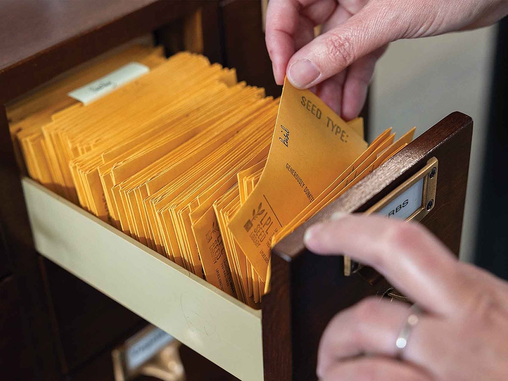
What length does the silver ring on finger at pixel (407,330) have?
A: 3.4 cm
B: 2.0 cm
B
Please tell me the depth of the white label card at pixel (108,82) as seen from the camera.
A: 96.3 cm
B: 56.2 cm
B
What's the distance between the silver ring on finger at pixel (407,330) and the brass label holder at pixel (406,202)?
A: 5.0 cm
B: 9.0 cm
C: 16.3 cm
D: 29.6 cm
B
